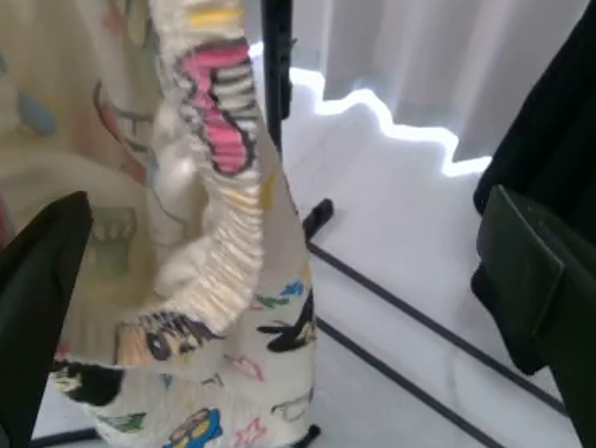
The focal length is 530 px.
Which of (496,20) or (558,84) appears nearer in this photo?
(558,84)

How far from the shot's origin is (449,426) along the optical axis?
1043mm

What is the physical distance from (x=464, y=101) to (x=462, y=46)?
0.504 ft

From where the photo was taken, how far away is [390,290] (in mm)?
1196

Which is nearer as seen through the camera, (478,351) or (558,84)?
(558,84)

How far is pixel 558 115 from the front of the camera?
0.635 metres

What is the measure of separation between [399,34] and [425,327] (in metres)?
0.722

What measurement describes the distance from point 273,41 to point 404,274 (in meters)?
0.678

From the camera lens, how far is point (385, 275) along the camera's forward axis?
121.5 cm

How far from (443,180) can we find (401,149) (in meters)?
0.134

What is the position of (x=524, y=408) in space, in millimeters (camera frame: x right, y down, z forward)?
(438, 359, 1062)

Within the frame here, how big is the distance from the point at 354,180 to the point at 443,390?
53.8 centimetres

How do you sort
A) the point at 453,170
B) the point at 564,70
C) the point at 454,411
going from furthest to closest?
1. the point at 453,170
2. the point at 454,411
3. the point at 564,70

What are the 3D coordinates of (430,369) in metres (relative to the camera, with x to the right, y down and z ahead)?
(0.269, 0.298, 1.105)

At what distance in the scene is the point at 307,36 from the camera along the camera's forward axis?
1.504 metres

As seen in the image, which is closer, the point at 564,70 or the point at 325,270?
the point at 564,70

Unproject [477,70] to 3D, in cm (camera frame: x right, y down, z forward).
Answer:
(42.5, -36.7, 128.4)

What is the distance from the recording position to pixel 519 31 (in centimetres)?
115.0

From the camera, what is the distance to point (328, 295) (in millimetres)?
1186

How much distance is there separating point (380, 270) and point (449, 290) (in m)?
0.155

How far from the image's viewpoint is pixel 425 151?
138.1 cm

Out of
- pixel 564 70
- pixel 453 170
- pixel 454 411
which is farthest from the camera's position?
pixel 453 170

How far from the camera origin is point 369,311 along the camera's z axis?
1168 mm
